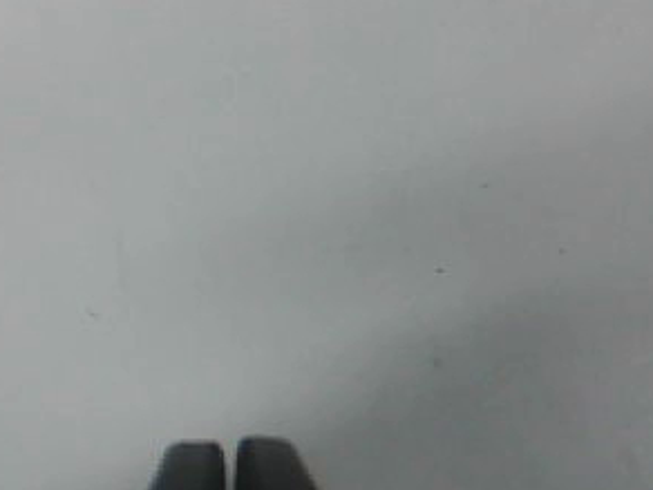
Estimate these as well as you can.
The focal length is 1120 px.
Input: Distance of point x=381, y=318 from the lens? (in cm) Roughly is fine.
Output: The camera is 22 cm from point x=381, y=318.
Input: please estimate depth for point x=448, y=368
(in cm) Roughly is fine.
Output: 22 cm from the camera.
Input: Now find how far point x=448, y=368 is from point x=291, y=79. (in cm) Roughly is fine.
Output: ~6 cm
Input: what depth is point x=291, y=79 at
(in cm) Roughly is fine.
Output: About 21 cm from the camera.
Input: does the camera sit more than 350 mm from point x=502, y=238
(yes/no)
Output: No.
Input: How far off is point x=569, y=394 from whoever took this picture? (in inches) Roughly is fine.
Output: Somewhere near 9 in.
